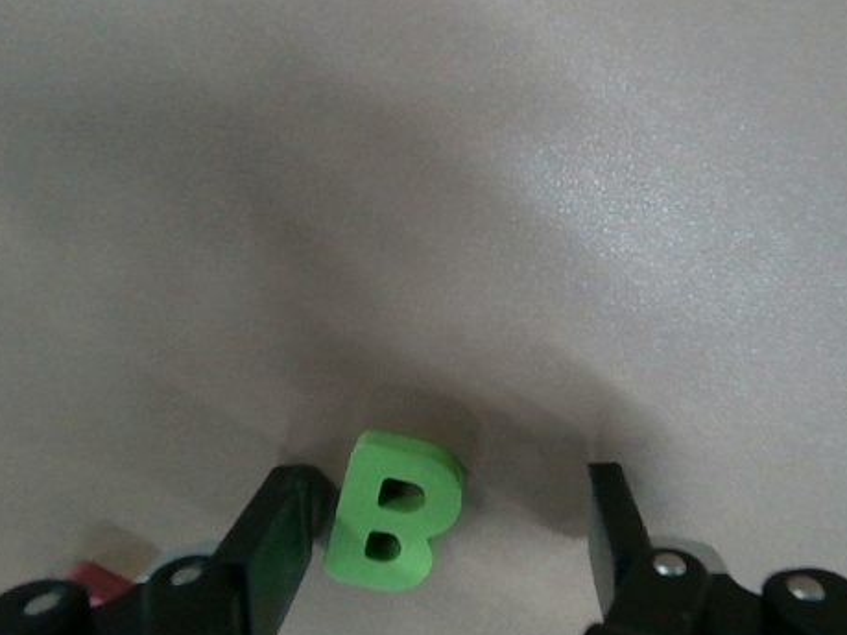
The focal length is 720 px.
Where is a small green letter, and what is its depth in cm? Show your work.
Location: (403, 484)
Opposite edges: (378, 588), (415, 439)
Size in the image = √((415 - 378)² + (588 - 439)²) = 154 px
Physical size ≈ 3.2 cm
Depth = focal length · physical size / size in the image = 720 · 3.2 / 154 = 15.0 cm
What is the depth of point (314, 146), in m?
0.144
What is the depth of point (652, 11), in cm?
14.4
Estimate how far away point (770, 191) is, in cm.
15.0
